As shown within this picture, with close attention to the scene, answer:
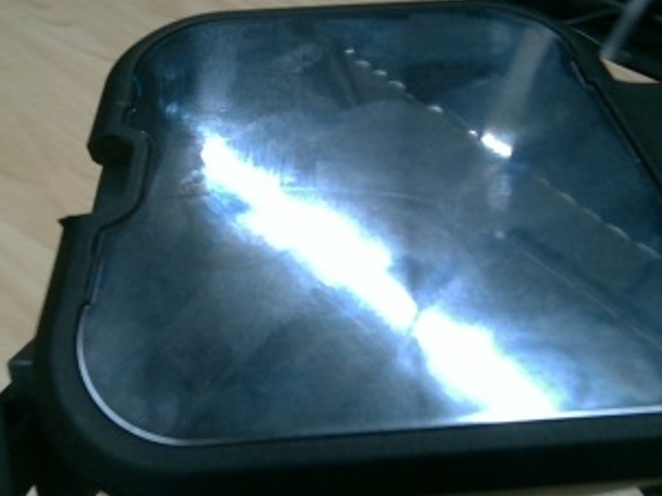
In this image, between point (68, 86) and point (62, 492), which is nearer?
point (62, 492)

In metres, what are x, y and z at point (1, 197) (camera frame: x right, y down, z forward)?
(-0.167, -0.025, 0.231)

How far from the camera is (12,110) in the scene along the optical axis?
27.1 centimetres

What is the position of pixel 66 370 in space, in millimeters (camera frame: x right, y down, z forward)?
(-35, 16, 61)

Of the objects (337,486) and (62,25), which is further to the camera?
(62,25)

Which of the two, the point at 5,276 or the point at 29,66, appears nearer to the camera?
the point at 5,276

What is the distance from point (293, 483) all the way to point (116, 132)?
67 mm

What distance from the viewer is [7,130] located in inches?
10.28

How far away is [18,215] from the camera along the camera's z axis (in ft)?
0.740

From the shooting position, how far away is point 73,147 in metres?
0.256

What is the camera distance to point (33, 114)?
270mm

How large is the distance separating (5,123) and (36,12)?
0.126 meters

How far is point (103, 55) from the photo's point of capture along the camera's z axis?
12.17 inches

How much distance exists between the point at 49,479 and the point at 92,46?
1.068ft

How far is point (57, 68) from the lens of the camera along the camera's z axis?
0.298 m

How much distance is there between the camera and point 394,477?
0.190ft

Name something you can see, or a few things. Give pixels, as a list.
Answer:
- dark-rimmed lid (405, 252)

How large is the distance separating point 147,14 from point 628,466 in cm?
38.7
